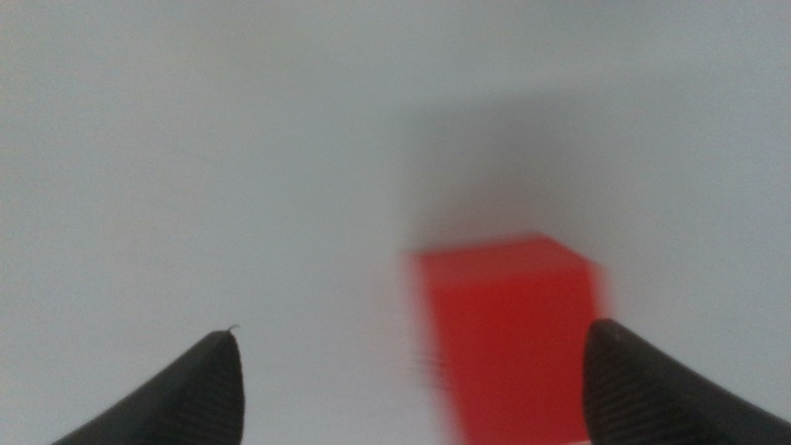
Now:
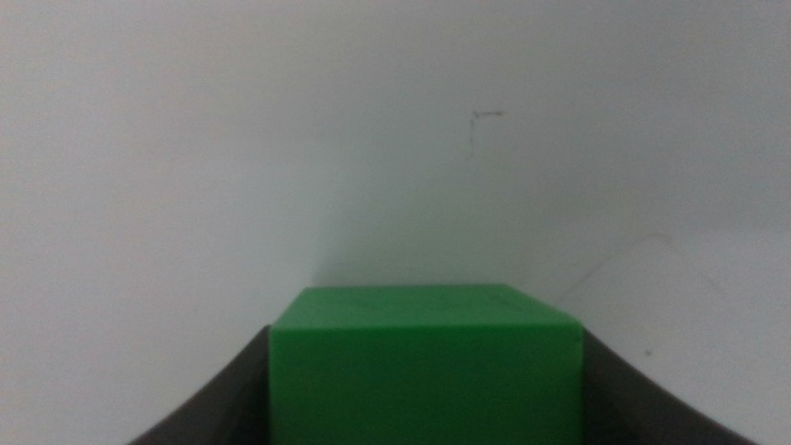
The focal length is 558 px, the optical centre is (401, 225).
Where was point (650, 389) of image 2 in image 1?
on the gripper
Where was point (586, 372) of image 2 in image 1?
on the gripper
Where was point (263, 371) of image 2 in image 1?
on the gripper
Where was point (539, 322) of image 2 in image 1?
on the gripper
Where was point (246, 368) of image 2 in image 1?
on the gripper
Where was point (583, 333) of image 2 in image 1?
on the gripper
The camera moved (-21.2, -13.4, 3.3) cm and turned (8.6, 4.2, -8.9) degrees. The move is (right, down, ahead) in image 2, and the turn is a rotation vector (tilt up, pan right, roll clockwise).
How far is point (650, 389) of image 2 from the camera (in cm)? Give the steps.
In image 1: it moves with the camera, so can't triangulate
Depth by eye ~ 8.7 cm
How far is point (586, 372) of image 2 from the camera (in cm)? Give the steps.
In image 1: it moves with the camera, so can't triangulate
Depth by eye ~ 9.4 cm
